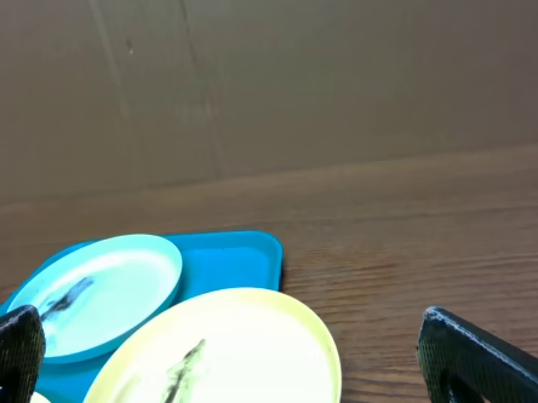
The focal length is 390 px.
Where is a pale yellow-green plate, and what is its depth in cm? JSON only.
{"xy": [269, 361], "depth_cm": 29.8}
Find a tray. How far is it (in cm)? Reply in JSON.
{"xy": [234, 258], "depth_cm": 43.5}
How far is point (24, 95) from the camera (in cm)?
67.3
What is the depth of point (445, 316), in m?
0.085
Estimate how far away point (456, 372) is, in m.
0.080
